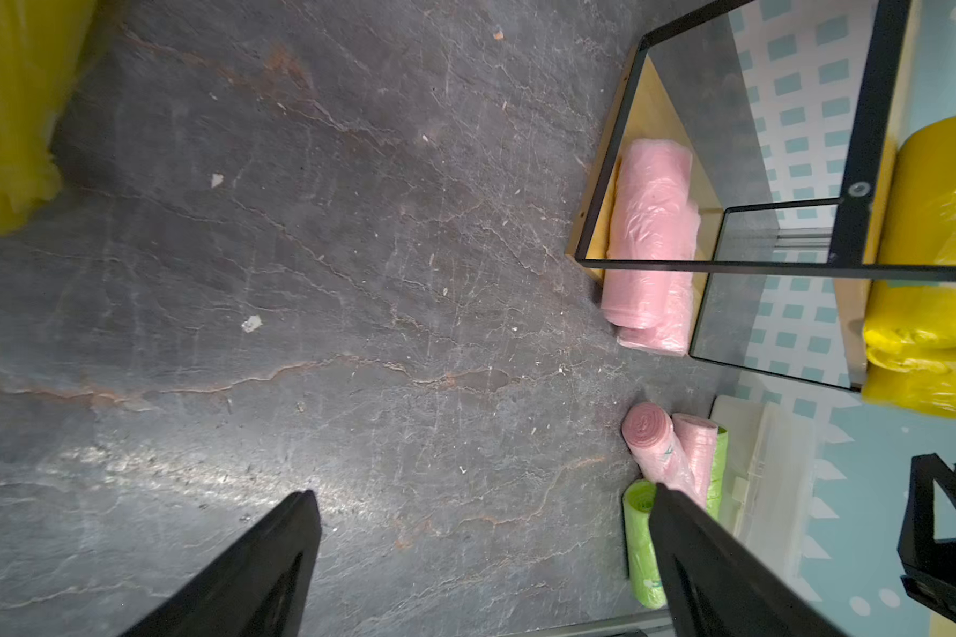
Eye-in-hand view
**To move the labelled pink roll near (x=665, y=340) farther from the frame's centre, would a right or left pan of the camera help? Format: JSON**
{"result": "left"}

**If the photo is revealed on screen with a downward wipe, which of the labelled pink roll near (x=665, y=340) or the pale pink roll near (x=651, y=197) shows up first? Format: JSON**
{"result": "the pale pink roll"}

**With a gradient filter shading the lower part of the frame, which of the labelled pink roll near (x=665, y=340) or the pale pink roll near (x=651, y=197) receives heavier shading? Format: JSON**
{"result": "the labelled pink roll"}

